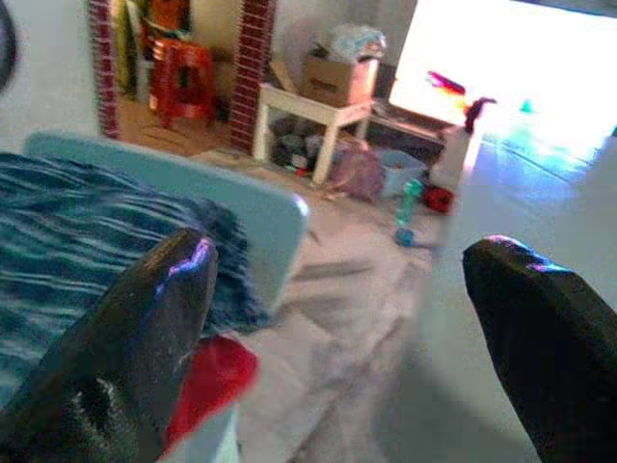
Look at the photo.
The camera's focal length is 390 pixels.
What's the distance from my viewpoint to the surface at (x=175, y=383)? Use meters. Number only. 0.081
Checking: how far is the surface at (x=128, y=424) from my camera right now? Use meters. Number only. 0.063
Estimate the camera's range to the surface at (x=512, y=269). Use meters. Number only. 0.081
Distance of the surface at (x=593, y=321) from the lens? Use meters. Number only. 0.064
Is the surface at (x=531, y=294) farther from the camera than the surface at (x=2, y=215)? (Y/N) N.
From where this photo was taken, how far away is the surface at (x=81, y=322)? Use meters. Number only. 0.065
